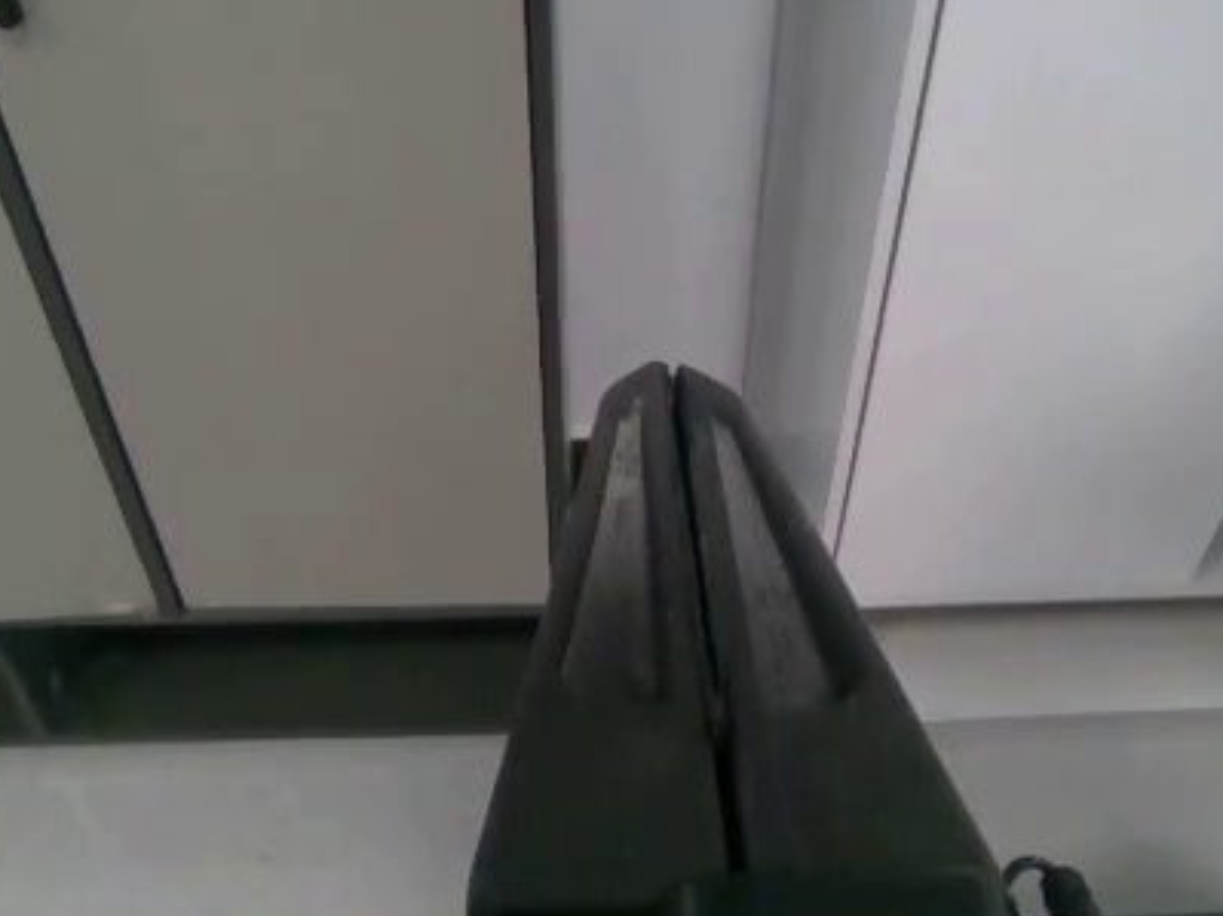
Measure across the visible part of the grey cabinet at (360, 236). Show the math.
True size ≈ 23.1 cm
Edges: (51, 247), (535, 231)
Size in the image = √((535 - 51)² + (247 - 231)²) = 484 px
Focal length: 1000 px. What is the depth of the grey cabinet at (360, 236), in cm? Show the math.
Depth = focal length × true size / size in the image = 1000 × 23.1 / 484 = 47.7 cm
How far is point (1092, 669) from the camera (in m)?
0.714
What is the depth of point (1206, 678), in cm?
70.5
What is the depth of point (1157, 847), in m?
0.636
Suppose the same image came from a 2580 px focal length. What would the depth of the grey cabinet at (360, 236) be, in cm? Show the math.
Depth = focal length × true size / size in the image = 2580 × 23.1 / 484 = 123.1 cm
